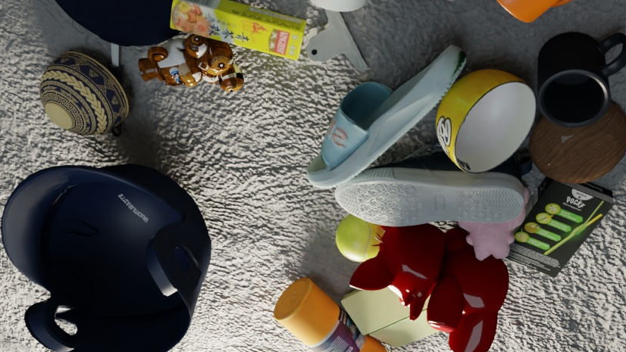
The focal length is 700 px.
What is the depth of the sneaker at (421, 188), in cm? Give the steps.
Edges: (333, 194), (524, 184)
Physical size parallel to the image plane ~ 22.9 cm
Apparent size = sqrt((524 - 333)**2 + (194 - 184)**2) = 191 px
Distance = focal length * physical size / apparent size = 700 * 22.9 / 191 = 83.9 cm
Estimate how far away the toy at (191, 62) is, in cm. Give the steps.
Edges: (138, 64), (243, 74)
Physical size parallel to the image plane ~ 12.4 cm
Apparent size = sqrt((243 - 138)**2 + (74 - 64)**2) = 105 px
Distance = focal length * physical size / apparent size = 700 * 12.4 / 105 = 82.7 cm
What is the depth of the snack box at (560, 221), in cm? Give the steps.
Edges: (591, 183), (547, 275)
Physical size parallel to the image plane ~ 12.9 cm
Apparent size = sqrt((591 - 547)**2 + (275 - 183)**2) = 102 px
Distance = focal length * physical size / apparent size = 700 * 12.9 / 102 = 88.5 cm
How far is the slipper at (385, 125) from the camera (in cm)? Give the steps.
Edges: (314, 185), (465, 56)
Physical size parallel to the image plane ~ 22.5 cm
Apparent size = sqrt((465 - 314)**2 + (185 - 56)**2) = 199 px
Distance = focal length * physical size / apparent size = 700 * 22.5 / 199 = 79.1 cm
